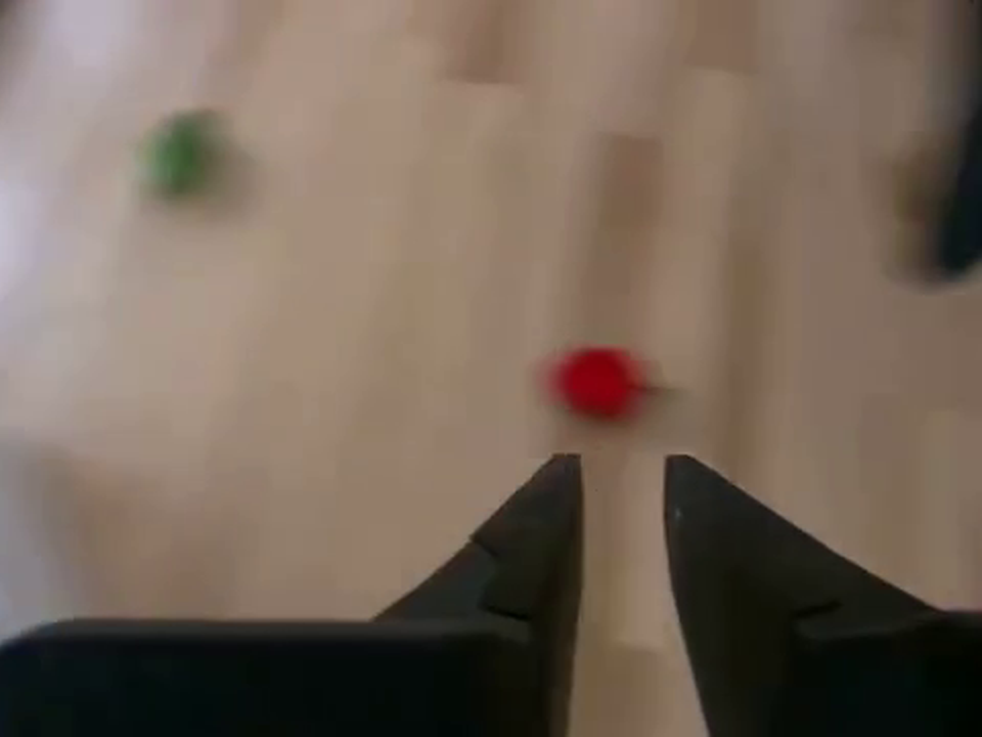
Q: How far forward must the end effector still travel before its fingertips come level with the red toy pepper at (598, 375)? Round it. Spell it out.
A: six inches
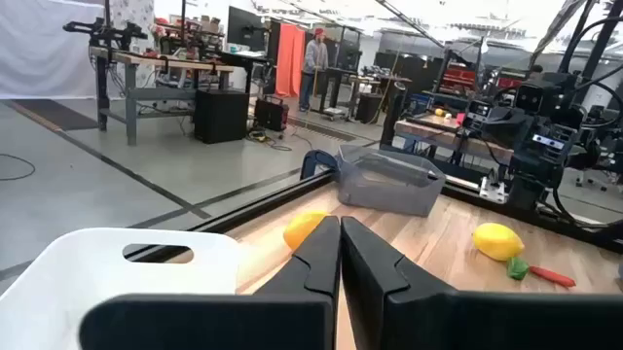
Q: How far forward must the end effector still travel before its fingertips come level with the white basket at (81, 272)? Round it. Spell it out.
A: five inches
